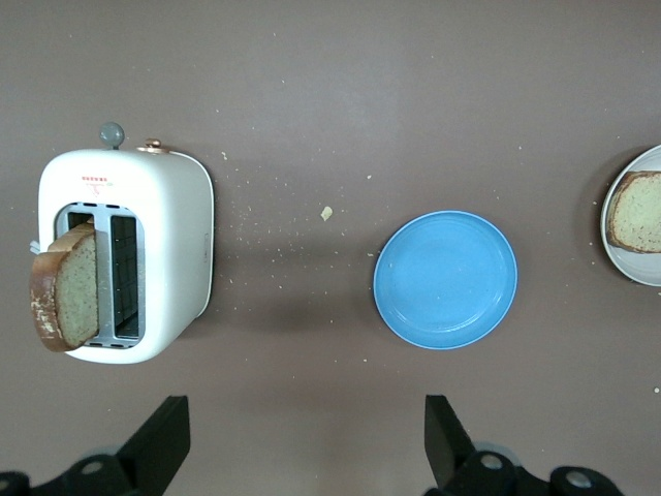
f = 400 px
1. Scanning sideways across the image, starting from which edge, right or left, would the blue plate located at [446, 268] turn up sooner?
right
2. Compared with panning right, does panning the camera left carry less or more chance of the blue plate located at [446, 268] blocking the middle of the view?
less
